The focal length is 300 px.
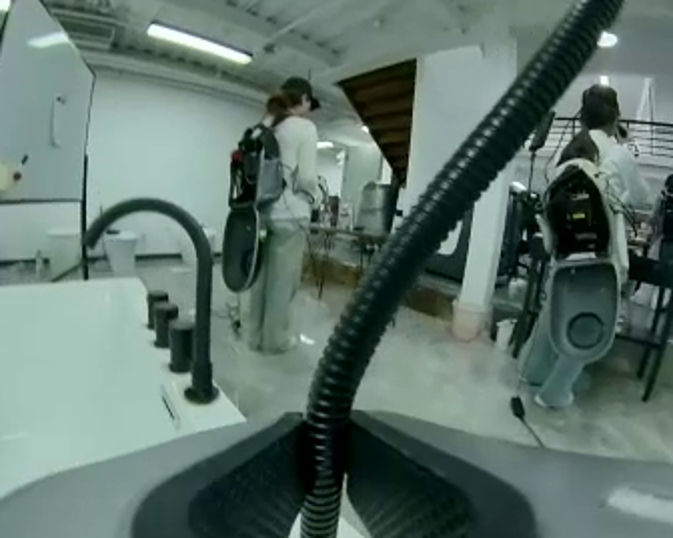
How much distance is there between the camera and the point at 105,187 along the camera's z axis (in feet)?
10.437

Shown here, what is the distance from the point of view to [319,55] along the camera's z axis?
3.238m

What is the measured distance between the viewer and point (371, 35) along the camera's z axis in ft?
9.491

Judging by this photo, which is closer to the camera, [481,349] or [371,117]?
[481,349]

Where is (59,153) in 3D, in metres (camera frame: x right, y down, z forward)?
(-1.502, -0.640, 1.218)

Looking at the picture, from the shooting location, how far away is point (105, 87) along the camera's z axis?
9.392 feet

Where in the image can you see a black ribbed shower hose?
(469, 173)

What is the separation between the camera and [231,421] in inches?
15.15

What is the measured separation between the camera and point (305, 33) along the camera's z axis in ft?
9.651

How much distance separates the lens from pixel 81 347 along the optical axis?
52.9cm

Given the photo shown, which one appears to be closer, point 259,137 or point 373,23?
point 259,137

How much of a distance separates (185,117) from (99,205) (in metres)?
1.689

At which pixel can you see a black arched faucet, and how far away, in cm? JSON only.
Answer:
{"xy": [201, 299], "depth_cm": 43.3}

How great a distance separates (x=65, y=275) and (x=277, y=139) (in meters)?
1.515

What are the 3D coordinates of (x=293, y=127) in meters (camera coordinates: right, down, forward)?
(-0.215, -0.732, 1.455)

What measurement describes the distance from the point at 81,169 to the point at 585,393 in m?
3.568

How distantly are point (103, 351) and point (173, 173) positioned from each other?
3.994m

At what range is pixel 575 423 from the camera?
4.088 ft

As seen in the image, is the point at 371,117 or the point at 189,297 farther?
the point at 371,117
